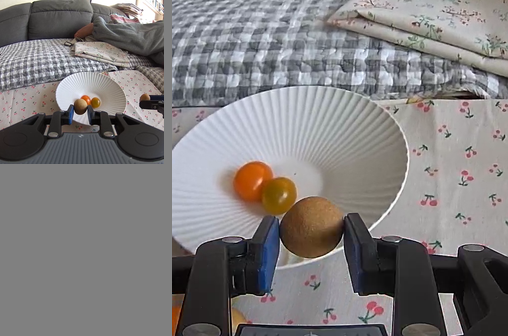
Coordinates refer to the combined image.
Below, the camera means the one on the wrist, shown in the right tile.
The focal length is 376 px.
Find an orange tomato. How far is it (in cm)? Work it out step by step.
Position in the image: (252, 181)
Endpoints: (241, 200), (260, 161)
Size in the image = √((260 - 241)² + (200 - 161)²) = 43 px
Real size ≈ 3.8 cm
Distance from the camera = focal length × real size / size in the image = 376 × 3.8 / 43 = 33.2 cm
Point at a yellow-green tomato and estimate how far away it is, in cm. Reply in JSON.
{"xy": [278, 196], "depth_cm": 30.1}
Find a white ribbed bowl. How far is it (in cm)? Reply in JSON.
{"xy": [337, 128], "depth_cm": 35.6}
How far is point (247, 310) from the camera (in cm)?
24.8
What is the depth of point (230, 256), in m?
0.093
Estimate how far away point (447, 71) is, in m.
0.386
